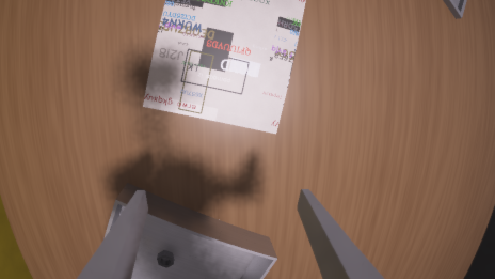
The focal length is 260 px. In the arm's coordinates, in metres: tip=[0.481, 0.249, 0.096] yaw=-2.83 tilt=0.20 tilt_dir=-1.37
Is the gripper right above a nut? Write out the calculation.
Nut: at (165, 262)
Where the gripper would land: (215, 152)
Error right in the picture ~ -0.063 m
Error up in the picture ~ -0.143 m
Picture right, in the arm's axes = (cos(yaw), sin(yaw)) = (cos(-2.83), sin(-2.83)) = (-0.952, -0.307)
Picture up, in the arm's axes = (-sin(yaw), cos(yaw)) = (0.307, -0.952)
Move = error right * picture right + error up * picture up = -0.063 * (-0.952, -0.307) + (-0.143) * (0.307, -0.952) = (0.016, 0.155) m
Goal = tip + move = (0.481, 0.249) + (0.016, 0.155) = (0.497, 0.404) m
Distance to move = sqrt(0.016**2 + 0.155**2) = 0.156 m
Lined up (within 0.02 m)? 0.156 >= 0.02, so no
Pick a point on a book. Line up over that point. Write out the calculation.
Book: at (229, 31)
Where the gripper would land: (215, 152)
Error right in the picture ~ 0.010 m
Error up in the picture ~ 0.122 m
Picture right, in the arm's axes = (cos(yaw), sin(yaw)) = (cos(-2.83), sin(-2.83)) = (-0.952, -0.307)
Picture up, in the arm's axes = (-sin(yaw), cos(yaw)) = (0.307, -0.952)
Move = error right * picture right + error up * picture up = 0.010 * (-0.952, -0.307) + 0.122 * (0.307, -0.952) = (0.028, -0.119) m
Goal = tip + move = (0.481, 0.249) + (0.028, -0.119) = (0.509, 0.130) m
Distance to move = sqrt(0.028**2 + (-0.119)**2) = 0.122 m
Already lined up (within 0.02 m)? 0.122 >= 0.02, so no
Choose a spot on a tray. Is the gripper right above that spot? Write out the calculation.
Tray: at (196, 267)
Where the gripper would land: (215, 152)
Error right in the picture ~ -0.024 m
Error up in the picture ~ -0.155 m
Picture right, in the arm's axes = (cos(yaw), sin(yaw)) = (cos(-2.83), sin(-2.83)) = (-0.952, -0.307)
Picture up, in the arm's axes = (-sin(yaw), cos(yaw)) = (0.307, -0.952)
Move = error right * picture right + error up * picture up = -0.024 * (-0.952, -0.307) + (-0.155) * (0.307, -0.952) = (-0.025, 0.155) m
Goal = tip + move = (0.481, 0.249) + (-0.025, 0.155) = (0.456, 0.404) m
Distance to move = sqrt((-0.025)**2 + 0.155**2) = 0.157 m
Lined up (within 0.02 m)? 0.157 >= 0.02, so no
